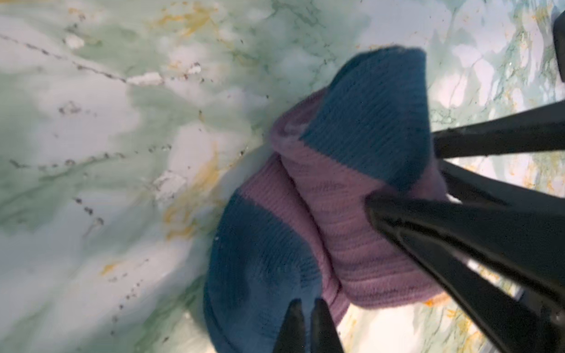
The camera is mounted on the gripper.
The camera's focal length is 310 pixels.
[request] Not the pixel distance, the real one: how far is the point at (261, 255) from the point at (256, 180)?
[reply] 1.1 in
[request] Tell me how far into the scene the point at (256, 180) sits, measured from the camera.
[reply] 5.1 in
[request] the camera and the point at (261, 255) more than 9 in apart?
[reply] no
